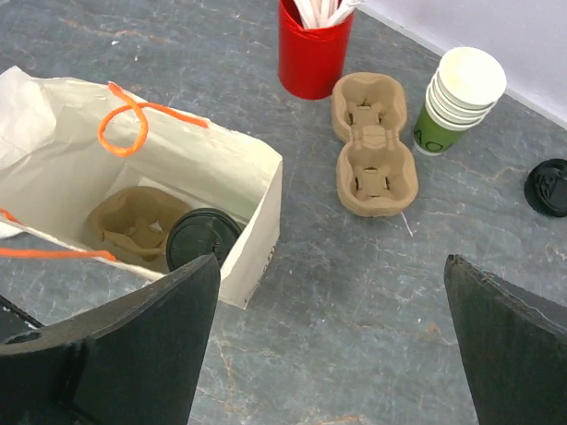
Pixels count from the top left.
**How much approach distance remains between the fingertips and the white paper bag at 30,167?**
171 mm.

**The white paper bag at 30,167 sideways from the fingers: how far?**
Left: 264 mm.

